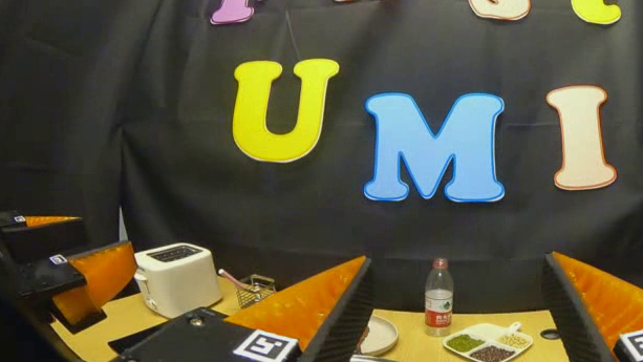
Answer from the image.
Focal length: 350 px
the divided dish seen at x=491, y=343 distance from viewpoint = 568 mm.
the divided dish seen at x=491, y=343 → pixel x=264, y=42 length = 1110 mm.
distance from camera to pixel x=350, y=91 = 882 mm.
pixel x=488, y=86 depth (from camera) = 724 mm.
